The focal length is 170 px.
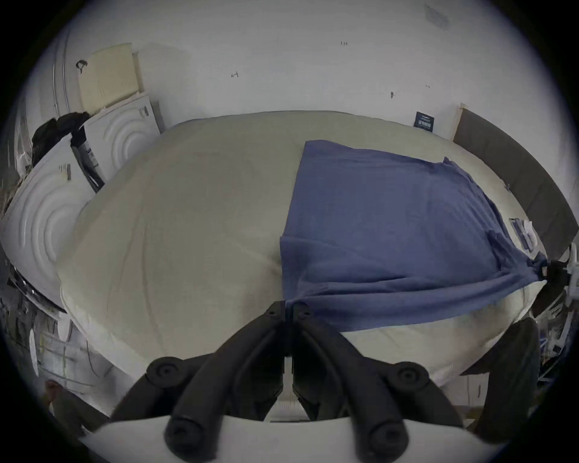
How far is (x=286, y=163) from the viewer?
0.366 metres

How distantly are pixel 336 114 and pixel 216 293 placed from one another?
100.4 centimetres

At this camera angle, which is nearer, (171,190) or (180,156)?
(171,190)

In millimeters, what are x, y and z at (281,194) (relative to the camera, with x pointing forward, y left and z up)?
(296, 15, 66)

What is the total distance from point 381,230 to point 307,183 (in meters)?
0.157

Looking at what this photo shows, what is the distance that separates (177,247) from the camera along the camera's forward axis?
230mm

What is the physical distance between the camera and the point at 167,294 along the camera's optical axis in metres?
0.182

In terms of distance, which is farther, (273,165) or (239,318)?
(273,165)

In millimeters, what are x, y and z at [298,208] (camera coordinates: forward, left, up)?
(271, -15, 38)

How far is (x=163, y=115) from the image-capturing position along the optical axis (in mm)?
844

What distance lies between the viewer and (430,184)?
0.295 m

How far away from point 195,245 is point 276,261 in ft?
0.414

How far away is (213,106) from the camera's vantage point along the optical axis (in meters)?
0.852

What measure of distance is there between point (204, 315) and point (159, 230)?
0.187m

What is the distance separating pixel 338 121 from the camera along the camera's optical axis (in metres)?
0.660

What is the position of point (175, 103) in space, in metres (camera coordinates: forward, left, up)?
(0.792, 0.798, 0.907)

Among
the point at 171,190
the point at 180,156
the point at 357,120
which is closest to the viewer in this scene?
the point at 171,190

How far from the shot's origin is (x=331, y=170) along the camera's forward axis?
0.331 meters

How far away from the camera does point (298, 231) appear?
0.783ft

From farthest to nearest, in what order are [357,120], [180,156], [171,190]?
1. [357,120]
2. [180,156]
3. [171,190]

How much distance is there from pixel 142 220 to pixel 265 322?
0.360 metres

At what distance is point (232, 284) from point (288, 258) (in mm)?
77
